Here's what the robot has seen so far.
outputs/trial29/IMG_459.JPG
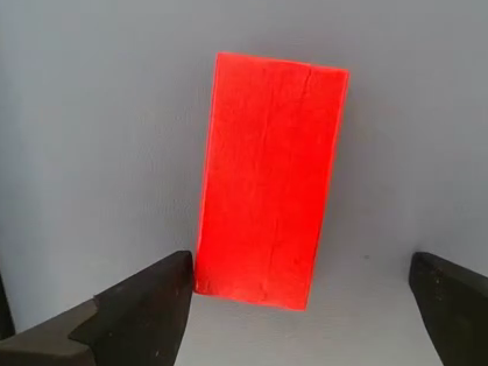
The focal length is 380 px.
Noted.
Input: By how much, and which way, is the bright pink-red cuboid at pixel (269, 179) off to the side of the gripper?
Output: Left: 0.010 m
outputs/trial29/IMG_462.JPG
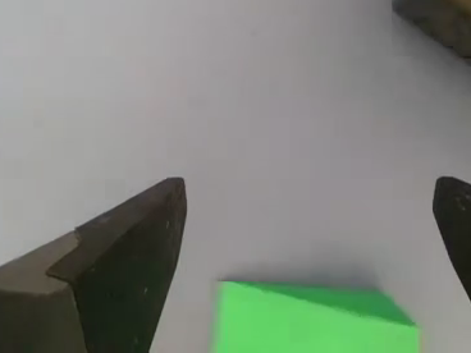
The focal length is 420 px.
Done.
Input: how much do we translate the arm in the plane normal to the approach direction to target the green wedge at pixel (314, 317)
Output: Right: 0.003 m, down: 0.048 m
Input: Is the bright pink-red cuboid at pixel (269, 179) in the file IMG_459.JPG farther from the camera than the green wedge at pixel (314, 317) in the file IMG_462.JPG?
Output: No
